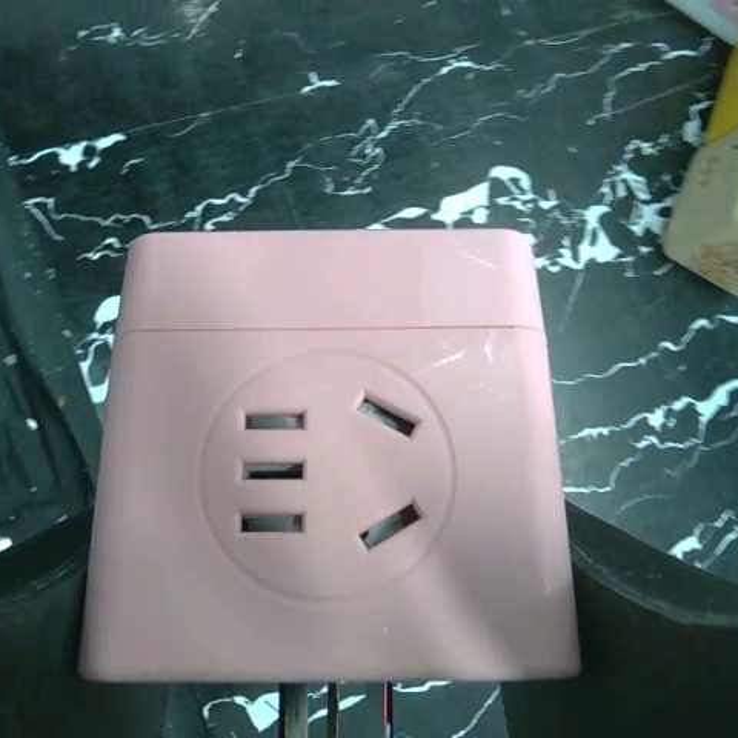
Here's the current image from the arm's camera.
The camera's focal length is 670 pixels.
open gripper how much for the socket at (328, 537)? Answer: I'd put it at 5.6 centimeters.
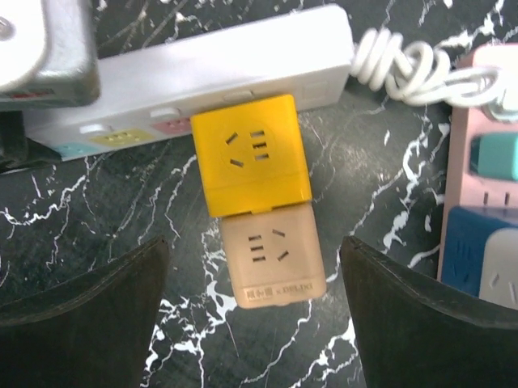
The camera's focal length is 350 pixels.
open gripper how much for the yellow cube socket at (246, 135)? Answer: I'd put it at 5.8 centimeters.
